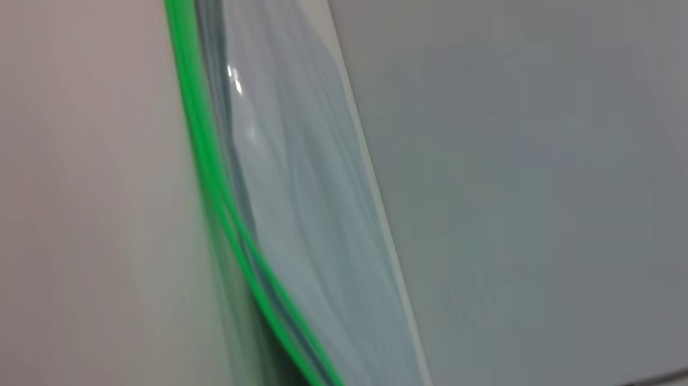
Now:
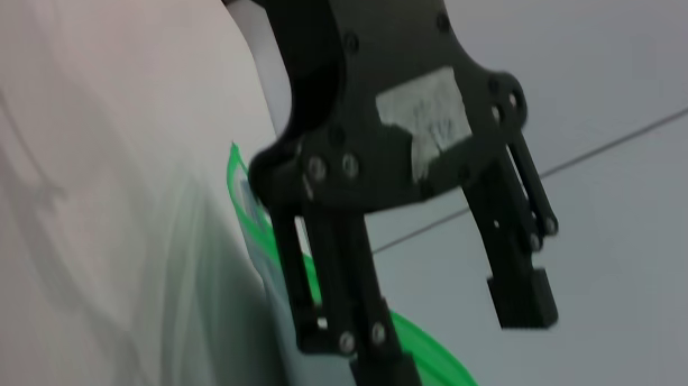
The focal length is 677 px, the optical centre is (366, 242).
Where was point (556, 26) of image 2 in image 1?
out of view
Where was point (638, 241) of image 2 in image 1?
out of view
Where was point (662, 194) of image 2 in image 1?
out of view
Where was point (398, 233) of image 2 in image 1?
out of view
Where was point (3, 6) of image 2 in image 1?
out of view
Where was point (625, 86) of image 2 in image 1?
out of view
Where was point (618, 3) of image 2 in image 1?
out of view
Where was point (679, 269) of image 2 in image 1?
out of view
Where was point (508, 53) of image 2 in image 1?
out of view
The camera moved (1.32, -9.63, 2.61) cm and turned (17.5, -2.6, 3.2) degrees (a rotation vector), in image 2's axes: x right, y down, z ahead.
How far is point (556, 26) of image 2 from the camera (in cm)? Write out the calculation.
Match in image 1: out of view, so can't triangulate
Depth ≈ 60.0 cm
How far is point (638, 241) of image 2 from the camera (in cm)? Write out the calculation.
Match in image 1: out of view, so can't triangulate
Depth ≈ 49.7 cm
